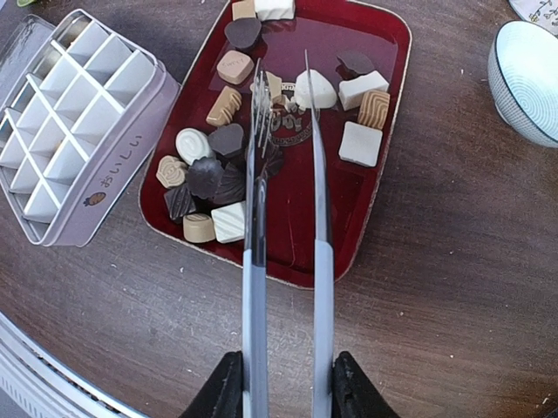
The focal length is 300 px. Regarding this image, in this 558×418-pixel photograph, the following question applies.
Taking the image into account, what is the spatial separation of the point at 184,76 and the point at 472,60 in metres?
0.27

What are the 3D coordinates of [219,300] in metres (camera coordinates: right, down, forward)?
(-0.049, 0.071, 0.216)

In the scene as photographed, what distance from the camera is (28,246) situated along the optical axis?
24.4 centimetres

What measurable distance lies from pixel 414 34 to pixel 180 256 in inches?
11.21

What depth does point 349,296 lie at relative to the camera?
0.21 meters

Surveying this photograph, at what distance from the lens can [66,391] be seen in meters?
0.22

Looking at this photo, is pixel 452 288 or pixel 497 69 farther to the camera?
pixel 452 288

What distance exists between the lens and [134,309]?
22.2 cm

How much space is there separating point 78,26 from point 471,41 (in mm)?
404

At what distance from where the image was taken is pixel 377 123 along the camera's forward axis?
0.20 m

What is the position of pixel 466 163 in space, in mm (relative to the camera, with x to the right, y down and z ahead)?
(149, -35, 207)

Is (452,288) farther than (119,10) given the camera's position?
No

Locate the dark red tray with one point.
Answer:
[349,209]

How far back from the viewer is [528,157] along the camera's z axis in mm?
200

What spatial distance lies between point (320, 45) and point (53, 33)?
0.28 m

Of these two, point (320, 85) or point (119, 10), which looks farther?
point (119, 10)

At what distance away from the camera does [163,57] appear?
0.811 feet

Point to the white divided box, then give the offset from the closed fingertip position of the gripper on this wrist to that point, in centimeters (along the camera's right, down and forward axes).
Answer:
(114, 171), offset (-13.6, -8.3, 11.8)

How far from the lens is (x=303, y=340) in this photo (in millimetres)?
206

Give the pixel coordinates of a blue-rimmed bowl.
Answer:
(527, 78)
